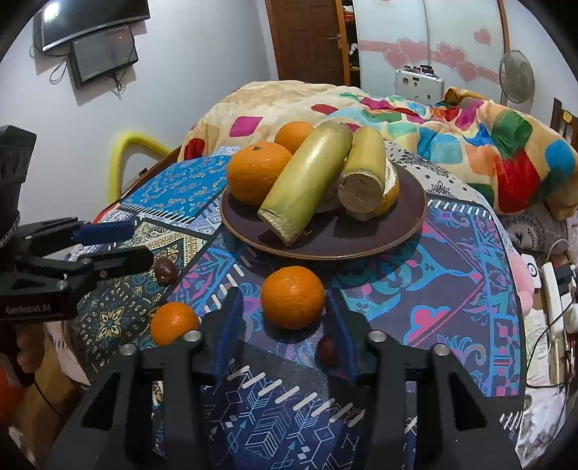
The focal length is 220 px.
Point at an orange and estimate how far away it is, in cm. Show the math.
Pixel: (292, 294)
Edges: (287, 267), (299, 329)
Size in the image = sqrt((299 - 287)**2 + (329 - 267)**2) = 63 px
True size ~ 3.5 cm
Distance = focal length * true size / size in the image = 220 * 3.5 / 63 = 12.2 cm
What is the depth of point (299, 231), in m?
0.148
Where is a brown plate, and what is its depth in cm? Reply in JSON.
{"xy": [332, 235], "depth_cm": 17.0}
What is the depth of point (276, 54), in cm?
198.2
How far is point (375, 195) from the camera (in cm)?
14.5
